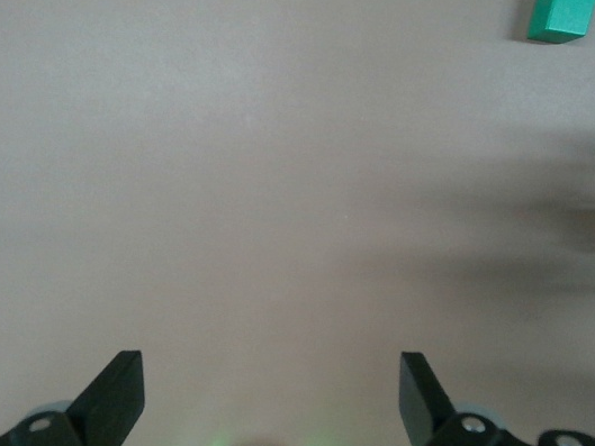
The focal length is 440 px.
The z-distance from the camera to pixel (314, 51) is 576 mm.
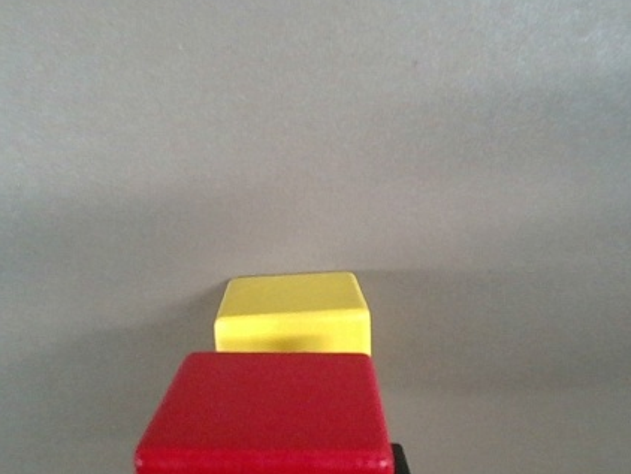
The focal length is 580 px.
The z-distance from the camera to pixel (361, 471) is 109 mm.
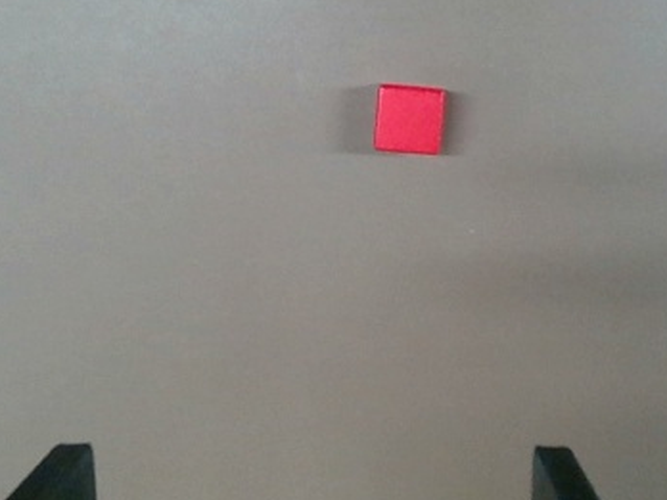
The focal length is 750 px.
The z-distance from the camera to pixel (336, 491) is 695 mm.
